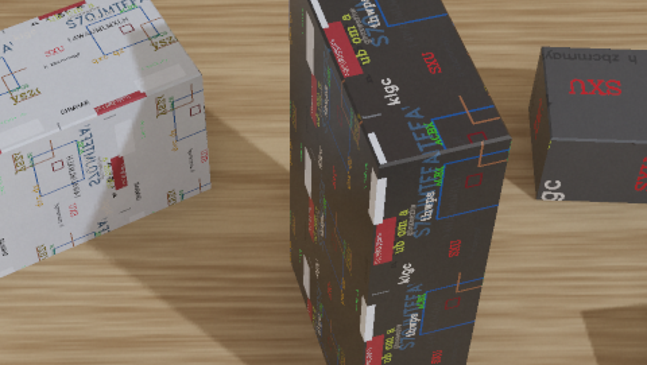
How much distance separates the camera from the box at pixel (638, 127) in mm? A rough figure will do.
549 mm
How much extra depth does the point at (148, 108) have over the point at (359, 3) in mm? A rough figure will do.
108 mm
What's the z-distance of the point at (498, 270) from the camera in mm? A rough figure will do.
554 mm
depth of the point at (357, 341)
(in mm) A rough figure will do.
452 mm
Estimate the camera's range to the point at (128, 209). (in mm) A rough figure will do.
557 mm
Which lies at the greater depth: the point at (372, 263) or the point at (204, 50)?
the point at (204, 50)
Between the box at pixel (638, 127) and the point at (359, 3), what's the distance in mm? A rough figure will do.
185 mm
